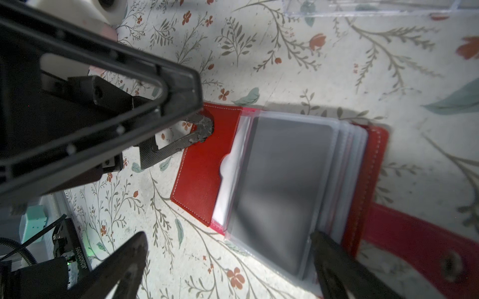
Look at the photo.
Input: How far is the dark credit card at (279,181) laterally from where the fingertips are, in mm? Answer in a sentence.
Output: The horizontal offset in the image from the tool tip to the dark credit card at (279,181) is 30 mm right.
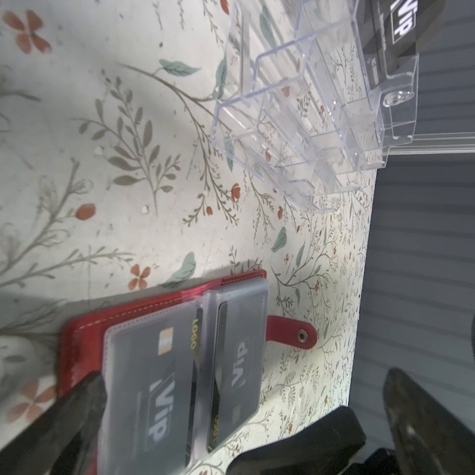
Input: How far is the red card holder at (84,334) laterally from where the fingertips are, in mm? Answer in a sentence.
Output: The horizontal offset in the image from the tool tip to the red card holder at (84,334) is 59 mm left.
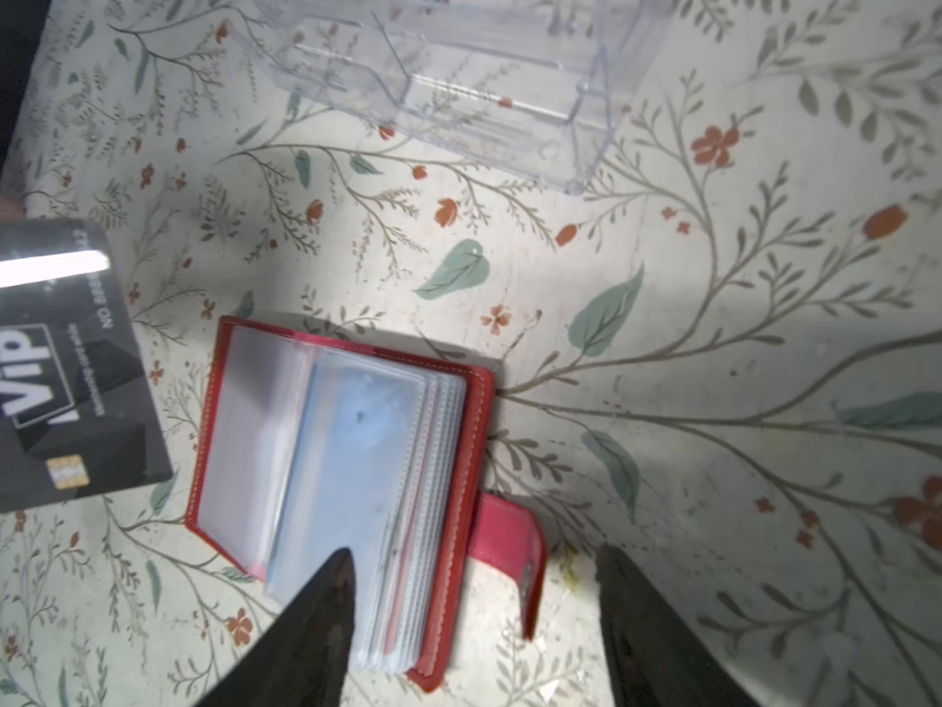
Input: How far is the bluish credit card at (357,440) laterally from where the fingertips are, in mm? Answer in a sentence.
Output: The horizontal offset in the image from the tool tip to the bluish credit card at (357,440) is 50 mm left.
